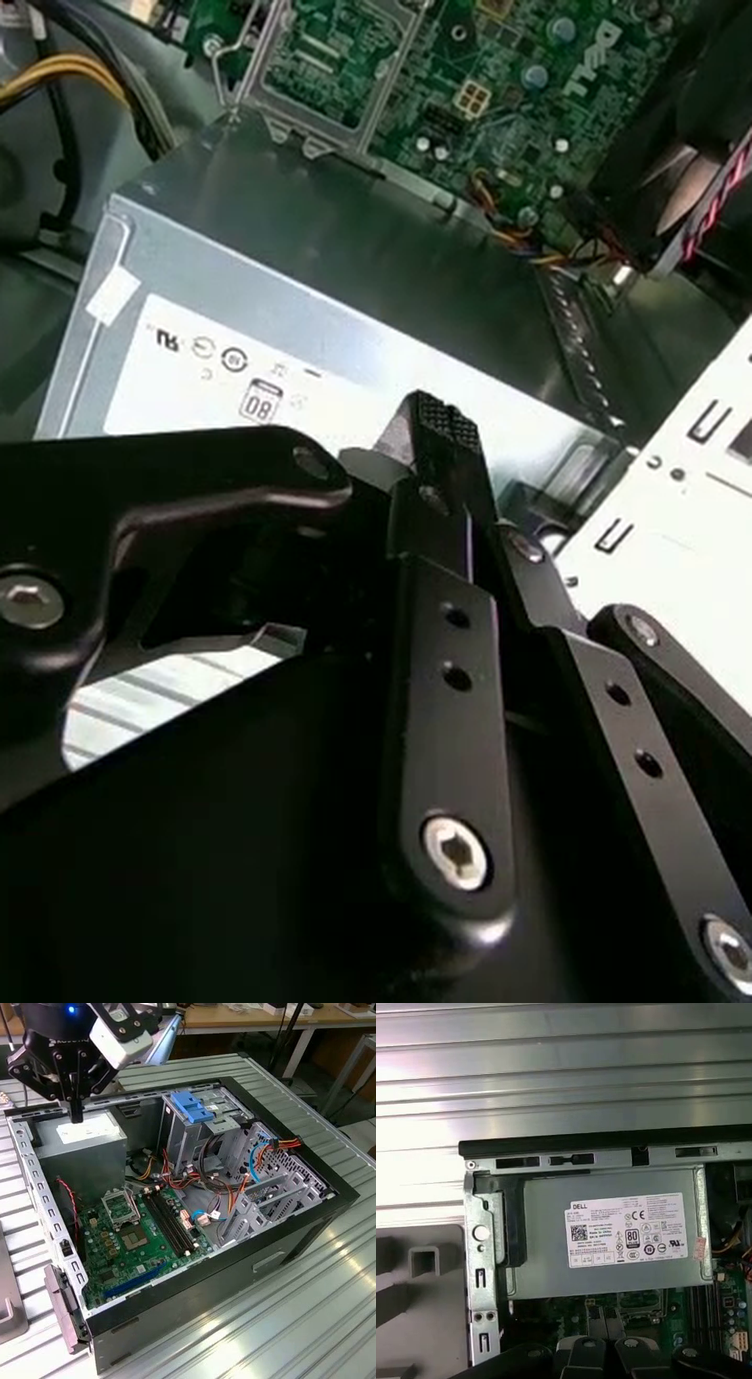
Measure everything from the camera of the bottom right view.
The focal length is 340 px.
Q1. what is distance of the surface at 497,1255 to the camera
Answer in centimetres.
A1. I'd say 20.3 centimetres.

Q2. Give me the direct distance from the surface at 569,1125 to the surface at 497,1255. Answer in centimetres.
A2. 21.4 centimetres or so.

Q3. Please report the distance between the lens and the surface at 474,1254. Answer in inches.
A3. The surface at 474,1254 sits about 7.9 inches away.

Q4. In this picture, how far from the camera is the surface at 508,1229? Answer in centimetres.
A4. Estimated at 20.6 centimetres.

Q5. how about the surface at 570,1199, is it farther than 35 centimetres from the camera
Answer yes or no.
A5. no

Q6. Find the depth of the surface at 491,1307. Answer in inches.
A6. Around 7.9 inches.

